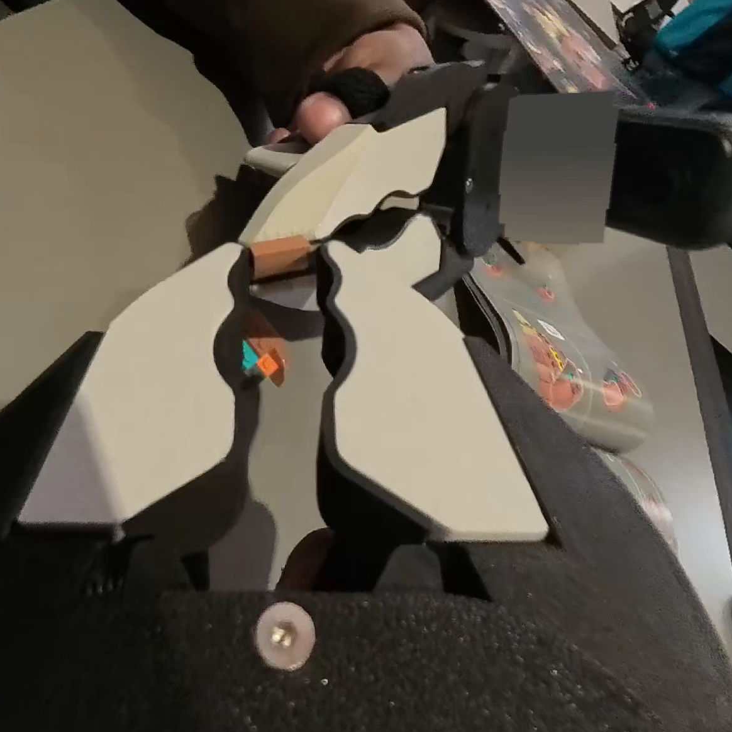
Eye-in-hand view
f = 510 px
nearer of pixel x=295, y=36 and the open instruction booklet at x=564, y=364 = pixel x=295, y=36
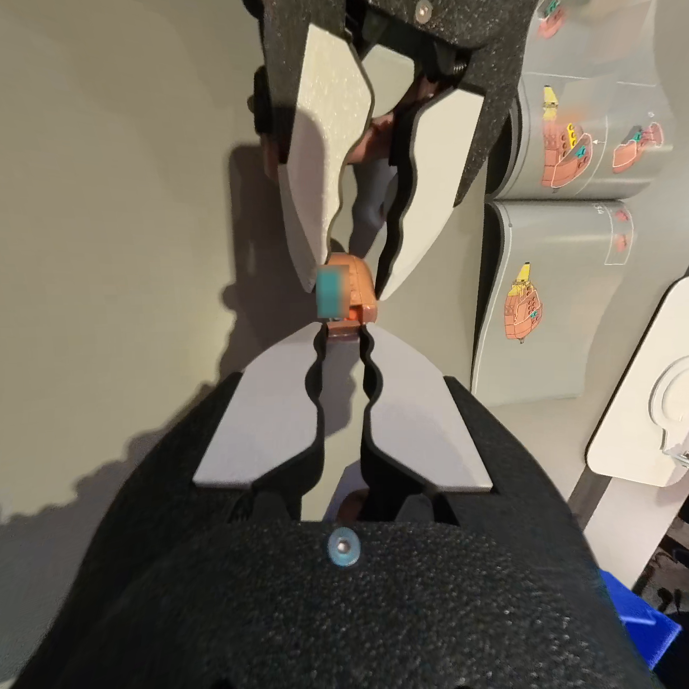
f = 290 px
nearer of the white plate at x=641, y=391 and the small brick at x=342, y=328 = the small brick
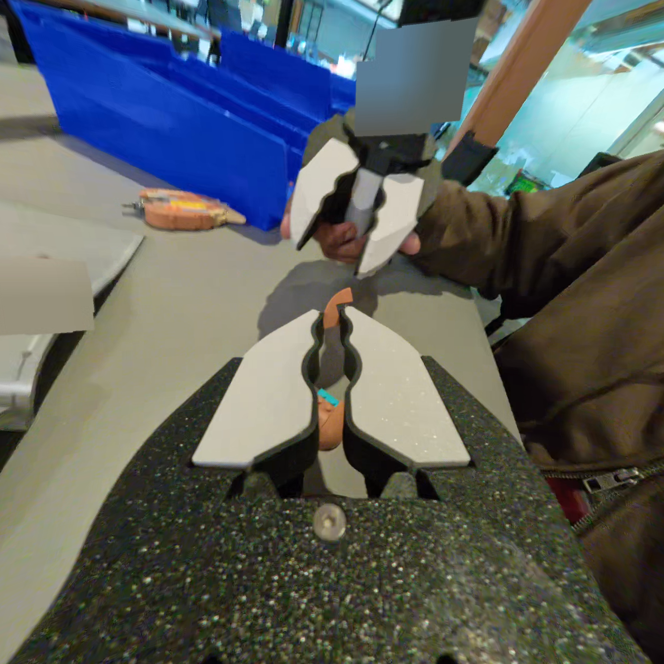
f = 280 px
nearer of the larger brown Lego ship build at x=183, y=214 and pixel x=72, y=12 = the larger brown Lego ship build at x=183, y=214
